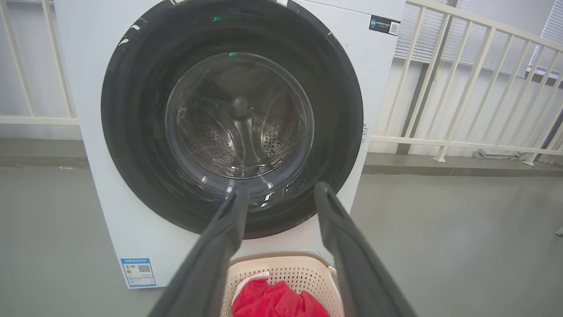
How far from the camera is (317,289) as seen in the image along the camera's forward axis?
0.55m

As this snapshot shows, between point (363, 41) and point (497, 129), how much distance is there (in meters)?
2.02

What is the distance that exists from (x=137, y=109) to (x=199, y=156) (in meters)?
0.15

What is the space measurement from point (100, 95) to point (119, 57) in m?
0.09

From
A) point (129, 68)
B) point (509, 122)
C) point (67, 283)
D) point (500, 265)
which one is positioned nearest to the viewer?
point (129, 68)

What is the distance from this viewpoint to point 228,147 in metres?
0.49

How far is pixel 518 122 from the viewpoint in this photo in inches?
65.65

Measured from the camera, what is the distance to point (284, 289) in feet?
1.65

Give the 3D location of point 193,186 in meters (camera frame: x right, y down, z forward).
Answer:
(-0.184, 0.070, 0.454)

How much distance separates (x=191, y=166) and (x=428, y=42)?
1.63m

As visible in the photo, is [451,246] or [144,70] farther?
[451,246]

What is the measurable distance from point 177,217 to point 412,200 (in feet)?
3.92

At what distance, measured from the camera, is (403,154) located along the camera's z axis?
1714 mm

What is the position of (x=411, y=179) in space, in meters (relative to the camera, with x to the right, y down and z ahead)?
(0.866, 0.172, 1.416)

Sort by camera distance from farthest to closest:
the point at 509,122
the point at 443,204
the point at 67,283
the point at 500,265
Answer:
the point at 509,122 → the point at 443,204 → the point at 500,265 → the point at 67,283

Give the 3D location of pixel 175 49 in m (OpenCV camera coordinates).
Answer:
(-0.170, -0.168, 0.341)

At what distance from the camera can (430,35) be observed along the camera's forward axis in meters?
1.34

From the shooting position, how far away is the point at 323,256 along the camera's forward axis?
24.33 inches

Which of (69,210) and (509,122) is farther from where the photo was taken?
(509,122)

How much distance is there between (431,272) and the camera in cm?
72.6

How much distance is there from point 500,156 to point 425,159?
2.650 feet

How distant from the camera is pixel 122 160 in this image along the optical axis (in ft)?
1.25

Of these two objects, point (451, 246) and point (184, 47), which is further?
point (451, 246)
